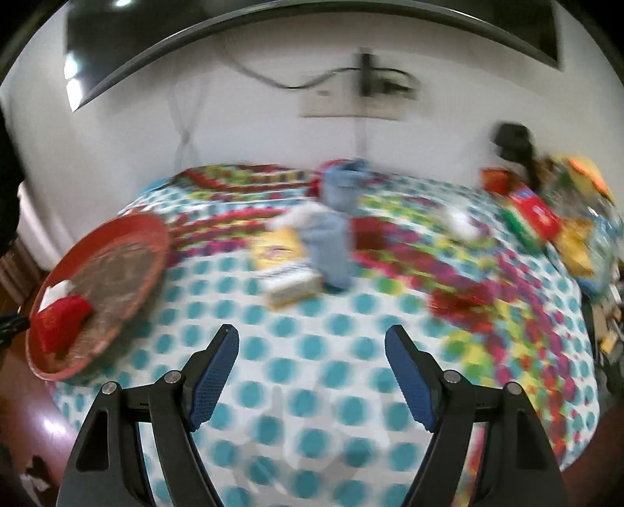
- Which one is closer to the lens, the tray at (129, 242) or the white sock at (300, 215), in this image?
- The white sock
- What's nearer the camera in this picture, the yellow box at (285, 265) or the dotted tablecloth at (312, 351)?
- The dotted tablecloth
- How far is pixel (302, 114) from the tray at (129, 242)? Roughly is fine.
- ~15 inches
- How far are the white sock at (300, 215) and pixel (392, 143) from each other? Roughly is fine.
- ~10 inches
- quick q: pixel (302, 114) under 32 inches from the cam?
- Yes
